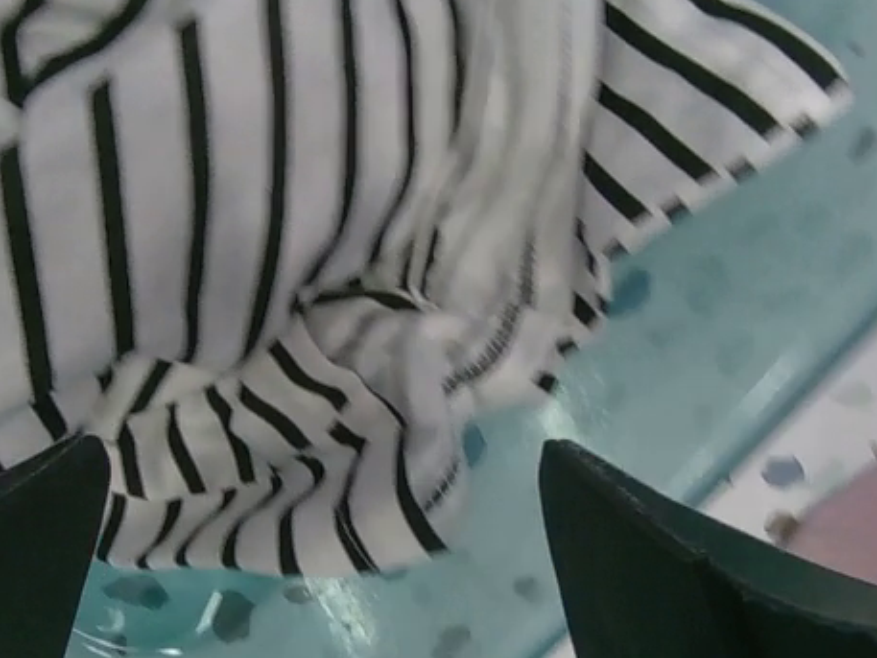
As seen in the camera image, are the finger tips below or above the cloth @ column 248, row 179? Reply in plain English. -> In the camera image, the finger tips are below the cloth @ column 248, row 179.
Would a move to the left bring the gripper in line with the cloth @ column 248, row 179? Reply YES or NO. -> YES
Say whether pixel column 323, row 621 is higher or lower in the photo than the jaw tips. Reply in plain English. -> Pixel column 323, row 621 is lower in the photo.
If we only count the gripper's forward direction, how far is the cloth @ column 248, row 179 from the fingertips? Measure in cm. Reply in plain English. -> Projected onto the approach axis, the distance from the fingertips to the cloth @ column 248, row 179 comes to 6.6 centimetres.
